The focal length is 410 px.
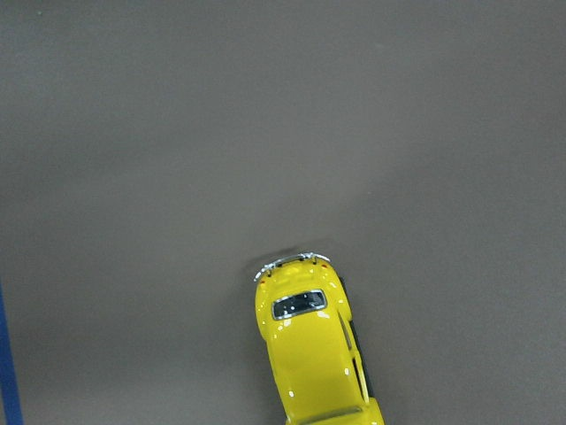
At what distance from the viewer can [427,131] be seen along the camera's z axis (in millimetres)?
227

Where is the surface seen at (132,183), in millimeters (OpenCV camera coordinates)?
(-90, -16, 244)

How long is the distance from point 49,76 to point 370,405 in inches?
10.61

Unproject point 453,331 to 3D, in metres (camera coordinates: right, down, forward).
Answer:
(0.089, 0.063, 0.213)

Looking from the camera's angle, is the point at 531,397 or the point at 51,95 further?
the point at 51,95

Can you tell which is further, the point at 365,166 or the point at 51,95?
the point at 51,95

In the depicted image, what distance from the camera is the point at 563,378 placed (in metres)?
0.20

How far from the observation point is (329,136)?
233 millimetres

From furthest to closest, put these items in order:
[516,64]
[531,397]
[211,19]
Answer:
1. [211,19]
2. [516,64]
3. [531,397]

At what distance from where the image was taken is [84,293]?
238 millimetres

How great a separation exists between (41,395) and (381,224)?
217 millimetres

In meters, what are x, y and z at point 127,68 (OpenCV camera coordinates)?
(-0.097, -0.089, 0.254)

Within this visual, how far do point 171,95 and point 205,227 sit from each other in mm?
84

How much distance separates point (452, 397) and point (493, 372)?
0.97 inches

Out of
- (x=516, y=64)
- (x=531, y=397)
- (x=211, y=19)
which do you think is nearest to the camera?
(x=531, y=397)

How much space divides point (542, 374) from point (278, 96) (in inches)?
8.06

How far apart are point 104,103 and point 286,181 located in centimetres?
12.5

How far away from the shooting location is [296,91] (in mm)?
239

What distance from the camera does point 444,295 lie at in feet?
0.71

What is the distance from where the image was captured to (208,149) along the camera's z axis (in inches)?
9.49

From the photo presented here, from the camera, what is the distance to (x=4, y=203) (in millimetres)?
252

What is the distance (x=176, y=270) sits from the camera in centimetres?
23.3
